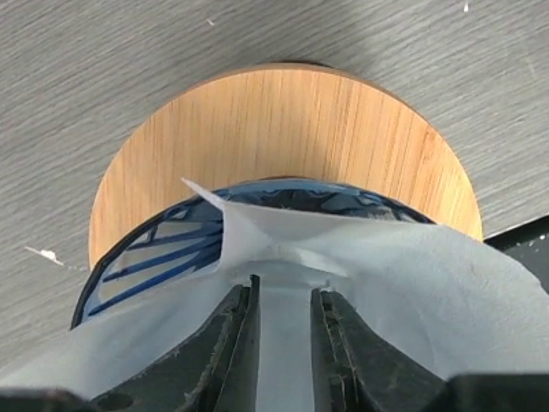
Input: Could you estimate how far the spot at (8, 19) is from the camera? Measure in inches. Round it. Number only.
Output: 11
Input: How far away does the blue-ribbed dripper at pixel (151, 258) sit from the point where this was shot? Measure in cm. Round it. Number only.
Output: 15
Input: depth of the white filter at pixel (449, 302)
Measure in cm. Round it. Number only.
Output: 14
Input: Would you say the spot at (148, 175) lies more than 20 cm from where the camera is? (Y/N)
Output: N.
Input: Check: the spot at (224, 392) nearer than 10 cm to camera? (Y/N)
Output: Y.
